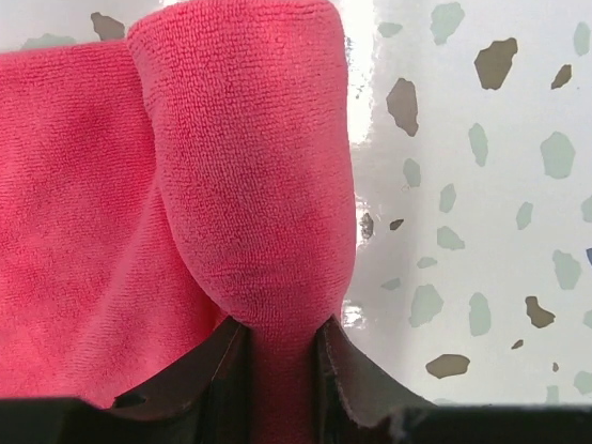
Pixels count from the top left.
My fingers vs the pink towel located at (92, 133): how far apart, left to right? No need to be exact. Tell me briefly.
6 cm left, more or less.
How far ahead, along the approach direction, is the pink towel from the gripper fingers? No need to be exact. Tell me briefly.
Around 4 cm forward.
